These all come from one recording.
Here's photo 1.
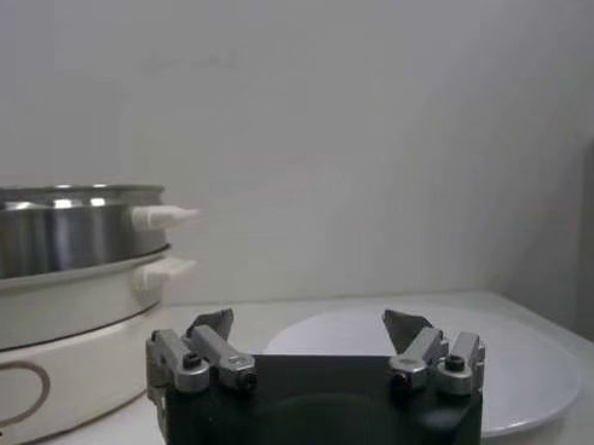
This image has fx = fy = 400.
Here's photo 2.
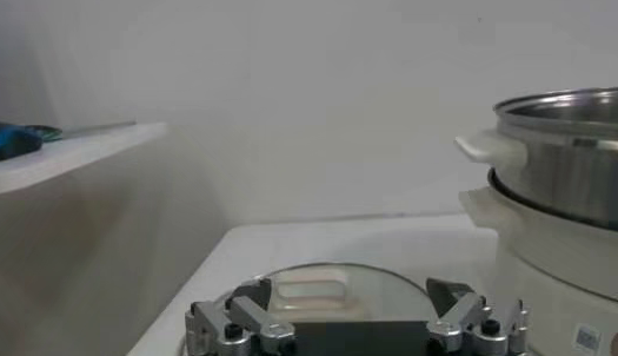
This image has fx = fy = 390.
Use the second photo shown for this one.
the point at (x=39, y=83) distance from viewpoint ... 727 mm
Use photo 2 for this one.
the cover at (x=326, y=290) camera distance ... 403 mm
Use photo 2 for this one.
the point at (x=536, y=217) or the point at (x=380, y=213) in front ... The point at (x=536, y=217)
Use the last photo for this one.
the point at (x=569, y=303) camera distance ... 291 mm
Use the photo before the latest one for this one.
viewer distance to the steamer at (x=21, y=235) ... 320 mm
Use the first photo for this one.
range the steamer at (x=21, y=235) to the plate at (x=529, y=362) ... 499 mm
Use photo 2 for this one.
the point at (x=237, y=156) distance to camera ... 717 mm
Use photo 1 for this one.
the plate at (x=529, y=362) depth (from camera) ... 415 mm
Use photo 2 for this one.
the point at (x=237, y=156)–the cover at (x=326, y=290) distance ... 382 mm
